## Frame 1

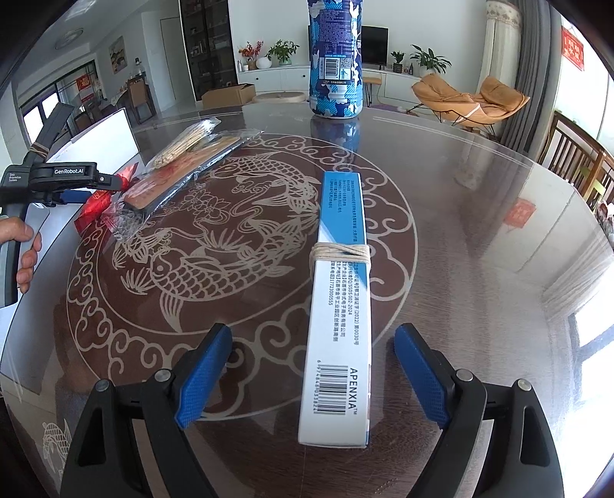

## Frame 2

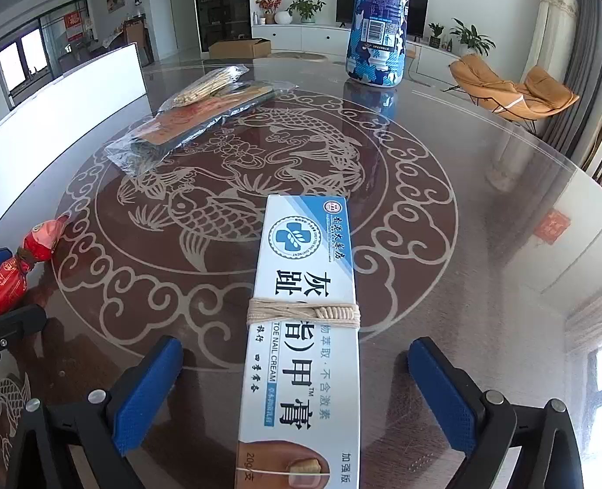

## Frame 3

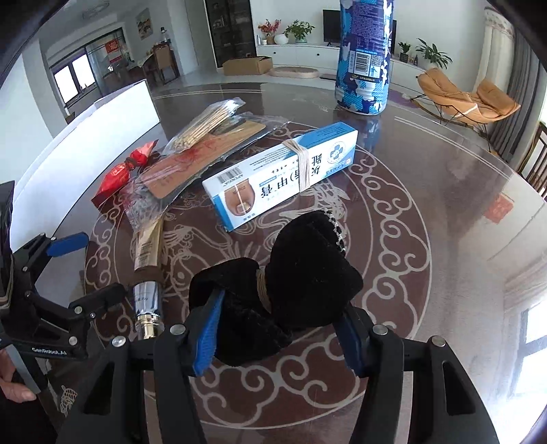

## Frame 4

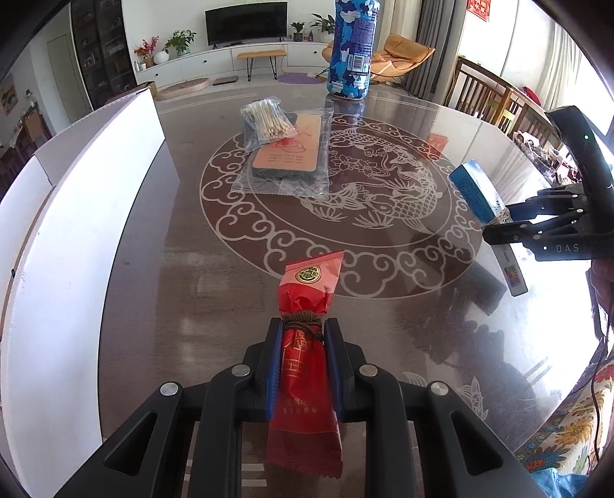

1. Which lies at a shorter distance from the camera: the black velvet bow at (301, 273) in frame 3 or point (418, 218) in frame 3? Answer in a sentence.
The black velvet bow at (301, 273) in frame 3 and point (418, 218) in frame 3 differ in depth, and the closer of them is the black velvet bow at (301, 273) in frame 3.
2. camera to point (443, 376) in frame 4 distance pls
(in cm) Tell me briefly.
Point (443, 376) in frame 4 sits 14.8 cm from the camera.
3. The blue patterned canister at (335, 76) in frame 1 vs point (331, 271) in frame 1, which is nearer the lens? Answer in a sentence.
Comparing how far the blue patterned canister at (335, 76) in frame 1 and point (331, 271) in frame 1 are from the camera, the nearer is point (331, 271) in frame 1.
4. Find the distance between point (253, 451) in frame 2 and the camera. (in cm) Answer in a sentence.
By my estimate, point (253, 451) in frame 2 is 6.6 cm from the camera.
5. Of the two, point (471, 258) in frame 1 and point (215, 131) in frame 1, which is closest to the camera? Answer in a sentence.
Measured from the camera, the closer of point (471, 258) in frame 1 and point (215, 131) in frame 1 is point (471, 258) in frame 1.
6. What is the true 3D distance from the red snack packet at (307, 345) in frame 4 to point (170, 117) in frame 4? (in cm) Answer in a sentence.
The distance from the red snack packet at (307, 345) in frame 4 to point (170, 117) in frame 4 is 50.0 cm.
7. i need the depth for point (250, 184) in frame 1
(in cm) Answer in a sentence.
The distance between the lens and point (250, 184) in frame 1 is 21.2 cm.
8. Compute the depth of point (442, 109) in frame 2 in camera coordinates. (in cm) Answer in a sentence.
The range from the camera to point (442, 109) in frame 2 is 31.0 cm.
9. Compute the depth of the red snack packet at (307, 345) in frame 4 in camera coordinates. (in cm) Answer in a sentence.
The red snack packet at (307, 345) in frame 4 has a depth from the camera of 10.4 cm.
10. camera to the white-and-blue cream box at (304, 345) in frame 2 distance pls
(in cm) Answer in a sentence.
From the lens, the white-and-blue cream box at (304, 345) in frame 2 is about 9.1 cm away.
